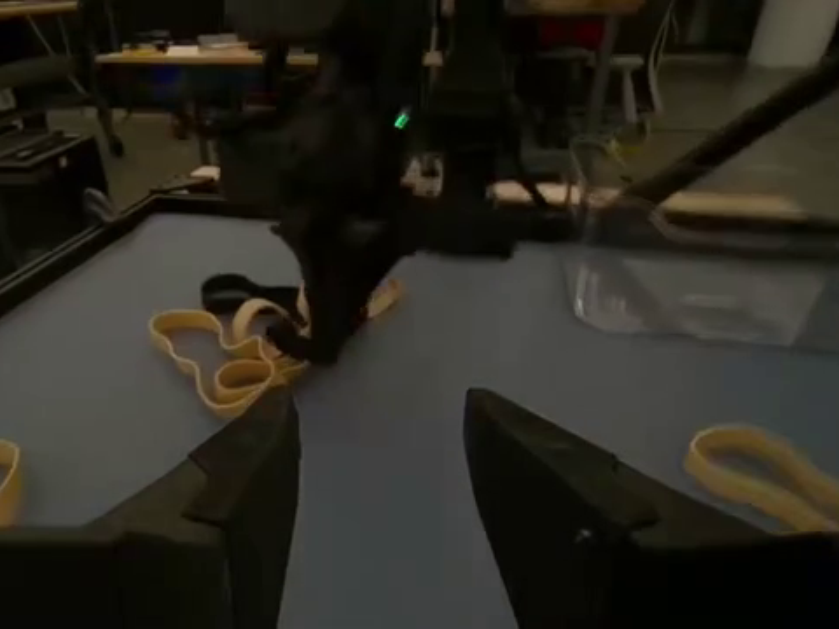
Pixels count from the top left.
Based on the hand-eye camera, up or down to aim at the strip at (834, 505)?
It's down.
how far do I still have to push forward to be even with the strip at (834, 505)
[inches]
About 5 inches.
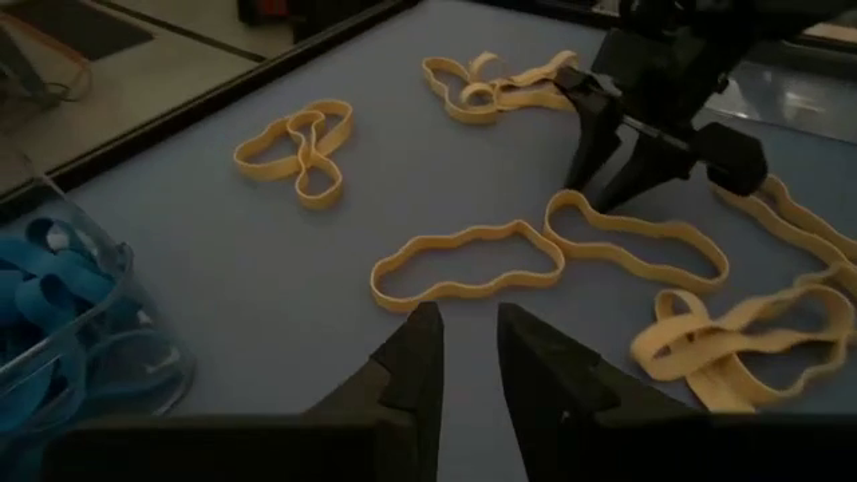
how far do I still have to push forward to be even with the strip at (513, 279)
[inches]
About 8 inches.
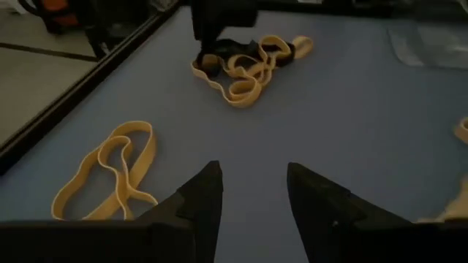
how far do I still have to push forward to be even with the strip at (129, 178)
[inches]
About 5 inches.
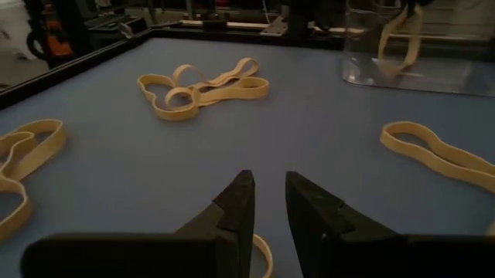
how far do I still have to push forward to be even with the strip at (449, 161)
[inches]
About 5 inches.
